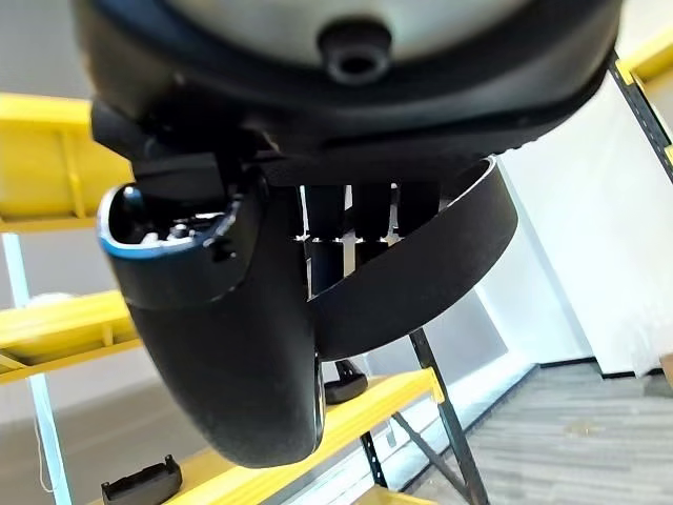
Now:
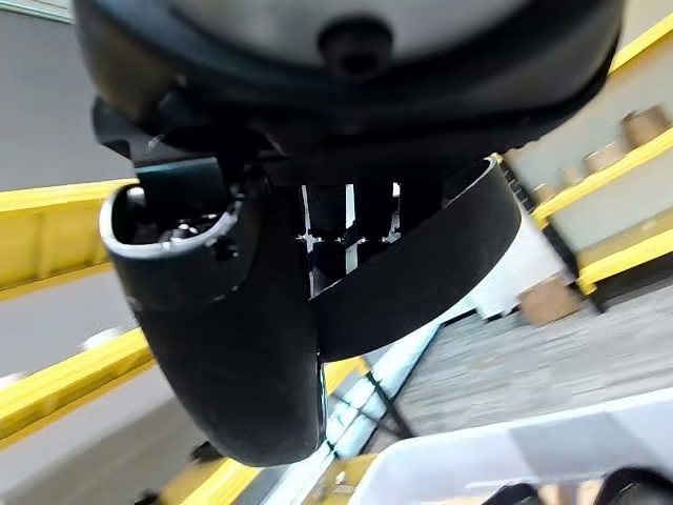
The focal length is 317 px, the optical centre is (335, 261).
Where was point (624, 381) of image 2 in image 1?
out of view
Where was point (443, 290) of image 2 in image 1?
on the gripper
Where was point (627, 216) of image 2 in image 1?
out of view
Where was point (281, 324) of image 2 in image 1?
on the gripper
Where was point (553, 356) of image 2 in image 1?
out of view
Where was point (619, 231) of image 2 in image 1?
out of view
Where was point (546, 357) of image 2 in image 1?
out of view
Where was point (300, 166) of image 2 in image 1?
on the gripper
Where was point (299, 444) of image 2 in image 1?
on the gripper
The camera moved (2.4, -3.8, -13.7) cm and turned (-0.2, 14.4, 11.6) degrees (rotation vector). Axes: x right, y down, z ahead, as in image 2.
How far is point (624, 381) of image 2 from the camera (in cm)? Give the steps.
Same point in image 1: out of view, so can't triangulate
Depth by eye ≈ 99.2 cm
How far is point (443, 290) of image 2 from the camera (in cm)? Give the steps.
Same point in image 1: it moves with the camera, so can't triangulate
Depth by eye ≈ 9.4 cm
